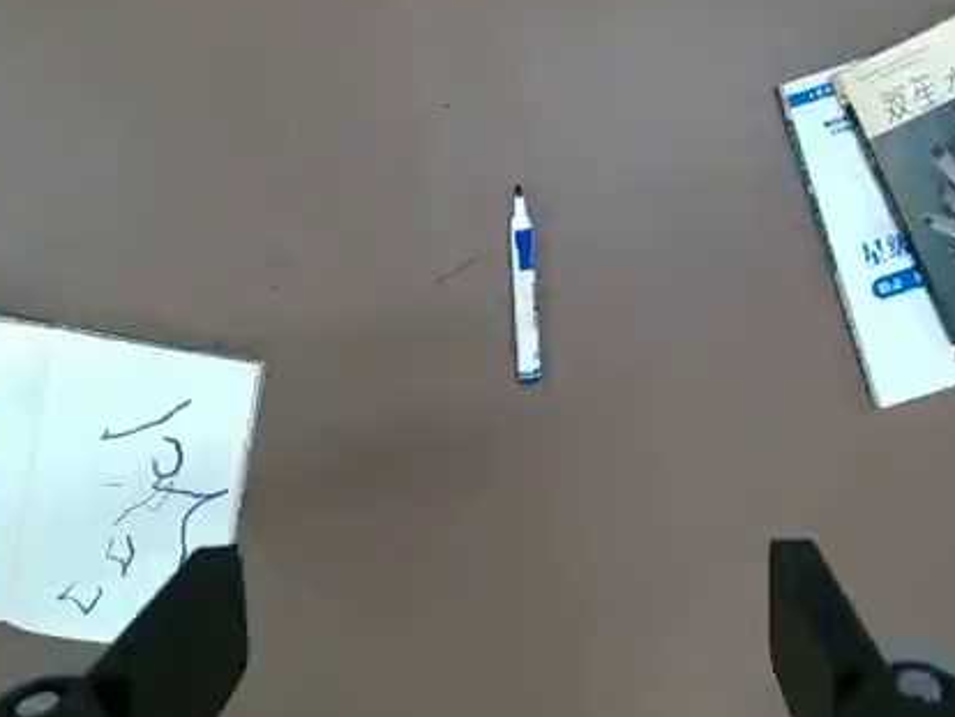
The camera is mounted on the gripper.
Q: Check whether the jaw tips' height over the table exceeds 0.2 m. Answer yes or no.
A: yes
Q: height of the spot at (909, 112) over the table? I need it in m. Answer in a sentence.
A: The spot at (909, 112) is 0.025 m above the table.
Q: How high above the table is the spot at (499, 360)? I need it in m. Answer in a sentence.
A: Measured up from the table, the spot at (499, 360) is at 0.000 m.
